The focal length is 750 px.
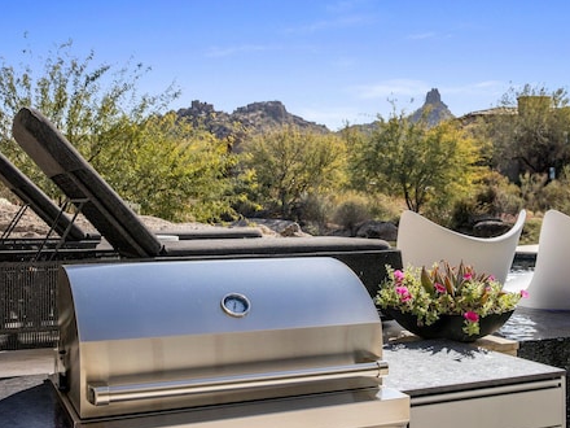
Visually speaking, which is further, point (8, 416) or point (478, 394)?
point (478, 394)

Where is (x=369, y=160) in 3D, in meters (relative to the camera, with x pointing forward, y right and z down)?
(22.12, 2.53, -1.60)

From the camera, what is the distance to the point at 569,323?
368 centimetres

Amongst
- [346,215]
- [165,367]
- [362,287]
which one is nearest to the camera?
[165,367]

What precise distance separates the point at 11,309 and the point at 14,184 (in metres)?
2.28

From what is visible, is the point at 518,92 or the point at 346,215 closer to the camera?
the point at 346,215

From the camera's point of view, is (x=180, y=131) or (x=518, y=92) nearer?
(x=180, y=131)

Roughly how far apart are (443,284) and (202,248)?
46.2 inches

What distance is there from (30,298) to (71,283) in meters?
1.37

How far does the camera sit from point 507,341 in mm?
3014

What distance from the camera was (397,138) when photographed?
71.8ft

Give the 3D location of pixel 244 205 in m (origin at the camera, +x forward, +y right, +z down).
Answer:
(23.69, -1.29, -0.27)

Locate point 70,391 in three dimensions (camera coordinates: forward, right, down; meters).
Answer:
(1.93, -0.55, 0.45)

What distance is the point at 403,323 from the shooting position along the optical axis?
3049 mm

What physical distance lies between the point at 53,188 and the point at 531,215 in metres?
12.4

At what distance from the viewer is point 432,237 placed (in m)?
4.87

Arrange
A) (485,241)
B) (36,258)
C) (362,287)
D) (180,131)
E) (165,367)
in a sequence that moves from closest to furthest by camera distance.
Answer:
(165,367)
(362,287)
(36,258)
(485,241)
(180,131)

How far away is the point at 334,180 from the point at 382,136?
2225mm

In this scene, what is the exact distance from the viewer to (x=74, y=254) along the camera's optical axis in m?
4.03

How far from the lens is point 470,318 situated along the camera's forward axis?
2.85 m

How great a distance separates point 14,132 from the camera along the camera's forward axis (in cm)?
312

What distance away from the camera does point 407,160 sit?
2156 cm

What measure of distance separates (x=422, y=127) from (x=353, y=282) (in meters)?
20.6
